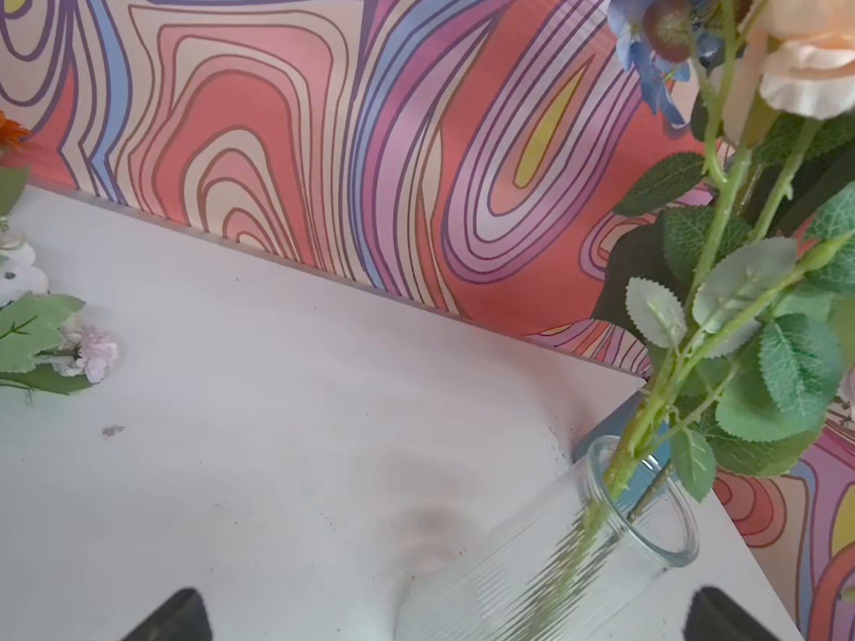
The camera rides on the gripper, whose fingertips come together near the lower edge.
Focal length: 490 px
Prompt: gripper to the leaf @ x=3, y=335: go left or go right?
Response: Left

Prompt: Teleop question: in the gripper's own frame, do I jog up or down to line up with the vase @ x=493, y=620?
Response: Down

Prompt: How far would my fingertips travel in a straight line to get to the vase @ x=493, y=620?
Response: 21.7cm

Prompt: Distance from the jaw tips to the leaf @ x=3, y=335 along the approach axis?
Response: 20.7cm

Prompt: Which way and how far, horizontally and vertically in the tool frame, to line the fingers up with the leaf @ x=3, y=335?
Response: Left by 26.4cm, down by 4.4cm

